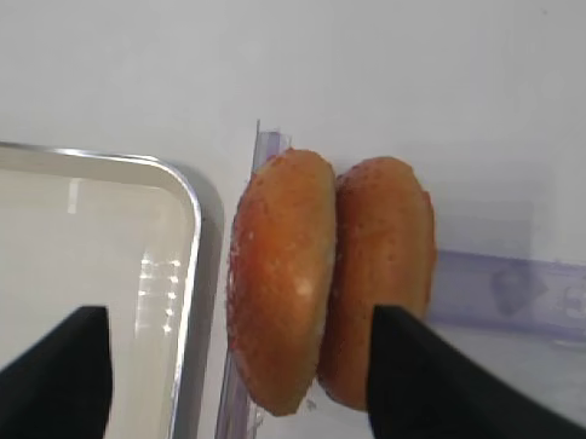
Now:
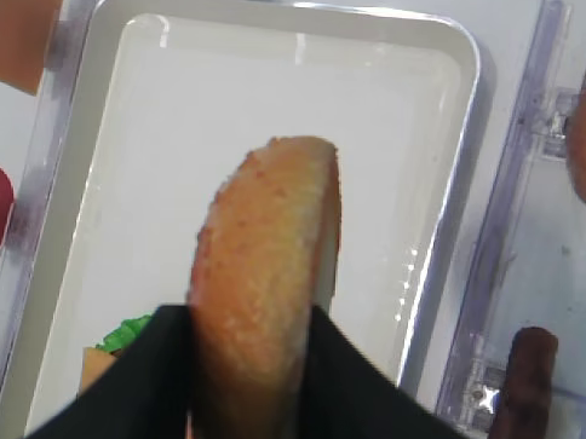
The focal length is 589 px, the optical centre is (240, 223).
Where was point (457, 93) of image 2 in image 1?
[181, 236]
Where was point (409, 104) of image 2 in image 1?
[131, 251]
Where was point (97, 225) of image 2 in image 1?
out of view
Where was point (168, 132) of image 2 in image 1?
out of view
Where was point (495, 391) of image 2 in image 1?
out of view
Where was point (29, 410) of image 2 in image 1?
out of view
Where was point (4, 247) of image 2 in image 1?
out of view
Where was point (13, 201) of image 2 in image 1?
out of view
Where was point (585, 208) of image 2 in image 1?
hidden
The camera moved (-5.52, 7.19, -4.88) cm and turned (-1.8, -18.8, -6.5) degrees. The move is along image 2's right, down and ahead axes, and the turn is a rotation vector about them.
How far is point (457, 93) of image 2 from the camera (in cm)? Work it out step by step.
Same point in image 1: (181, 236)
Lens distortion: small
Without the rotation = (181, 236) rotated by (1.8, 18.8, 6.5) degrees = (376, 222)
Parallax in y = 222 - 93 = 129 px
Pixels from centre = 222 - 223 = -1 px
Depth = (focal length * move down - pixels from centre * move ahead) / parallax = (589 * 7.19 - (-1) * (-4.88)) / 129 = (4234.91 - 4.88) / 129 = 4230.03 / 129 = 32.8 cm
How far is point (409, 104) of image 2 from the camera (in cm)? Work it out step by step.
Same point in image 1: (131, 251)
Lens distortion: small
Without the rotation = (131, 251) rotated by (1.8, 18.8, 6.5) degrees = (324, 231)
Parallax in y = 231 - 104 = 127 px
Pixels from centre = 231 - 223 = 8 px
Depth = (focal length * move down - pixels from centre * move ahead) / parallax = (589 * 7.19 - 8 * (-4.88)) / 127 = (4234.91 - (-39.04)) / 127 = 4273.95 / 127 = 33.7 cm
